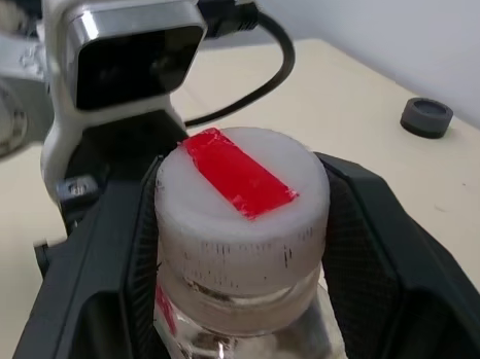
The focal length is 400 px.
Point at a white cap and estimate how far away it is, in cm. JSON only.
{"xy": [239, 210], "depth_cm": 7.8}
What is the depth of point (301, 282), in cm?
8.4
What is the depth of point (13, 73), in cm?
19.6
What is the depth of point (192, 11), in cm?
11.5
